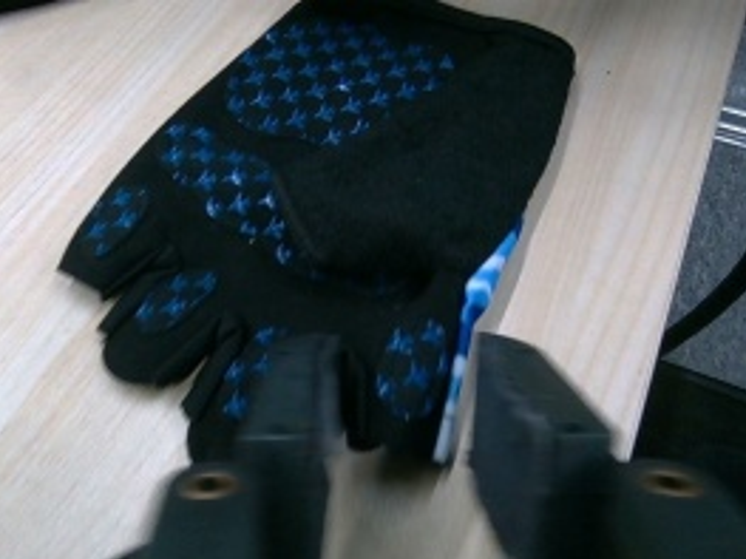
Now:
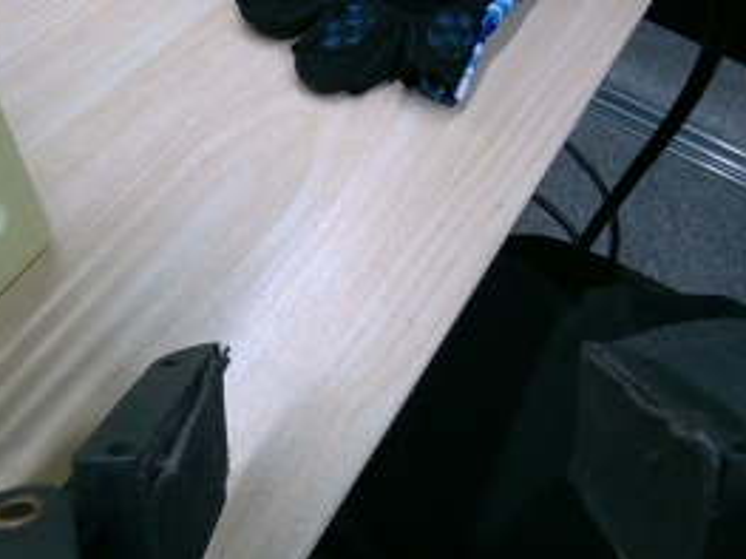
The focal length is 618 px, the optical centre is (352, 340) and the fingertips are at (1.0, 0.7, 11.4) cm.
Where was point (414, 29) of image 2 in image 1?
[359, 368]
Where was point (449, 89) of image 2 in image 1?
[424, 452]
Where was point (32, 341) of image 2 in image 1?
out of view
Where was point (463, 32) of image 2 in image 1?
[432, 355]
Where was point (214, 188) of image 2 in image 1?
out of view
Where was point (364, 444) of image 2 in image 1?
out of view
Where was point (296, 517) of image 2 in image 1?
out of view
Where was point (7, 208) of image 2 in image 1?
out of view
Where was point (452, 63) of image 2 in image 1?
[421, 423]
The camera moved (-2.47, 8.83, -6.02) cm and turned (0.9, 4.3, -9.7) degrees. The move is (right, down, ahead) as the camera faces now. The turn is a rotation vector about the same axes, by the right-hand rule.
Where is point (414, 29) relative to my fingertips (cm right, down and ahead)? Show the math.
Same point in image 1: (359, 368)
Lens distortion: small
Corrected for the turn = (359, 368) rotated by (-0.9, -4.3, 9.7) degrees = (307, 375)
Shift in y = 375 - 29 = 346 px
Pixels from centre = 375 - 340 = 35 px
Depth = (focal length · move down - pixels from centre · move ahead) / shift = (618 · 8.83 - 35 · (-6.02)) / 346 = (5456.94 - (-210.7)) / 346 = 5667.64 / 346 = 16.4 cm
Right of the camera = (x - centre x) · depth / focal length = (414 - 352) · 16.4 / 618 = 1.6 cm
Down from the camera = (y - centre y) · depth / focal length = (29 - 340) · 16.4 / 618 = -8.3 cm
From the fingertips = (right, down, depth) - fingertips = (1.6, -8.3, 16.4) - (1.0, 0.7, 11.4) = (0.6, -9.0, 5.0) cm
Between the fingers? no
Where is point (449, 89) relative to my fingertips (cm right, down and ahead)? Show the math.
Same point in image 1: (424, 452)
Lens distortion: small
Corrected for the turn = (424, 452) rotated by (-0.9, -4.3, 9.7) degrees = (357, 468)
Shift in y = 468 - 89 = 379 px
Pixels from centre = 468 - 340 = 128 px
Depth = (focal length · move down - pixels from centre · move ahead) / shift = (618 · 8.83 - 128 · (-6.02)) / 379 = (5456.94 - (-770.56)) / 379 = 6227.5 / 379 = 16.4 cm
Right of the camera = (x - centre x) · depth / focal length = (449 - 352) · 16.4 / 618 = 2.6 cm
Down from the camera = (y - centre y) · depth / focal length = (89 - 340) · 16.4 / 618 = -6.7 cm
From the fingertips = (right, down, depth) - fingertips = (2.6, -6.7, 16.4) - (1.0, 0.7, 11.4) = (1.6, -7.4, 5.0) cm
Between the fingers? no
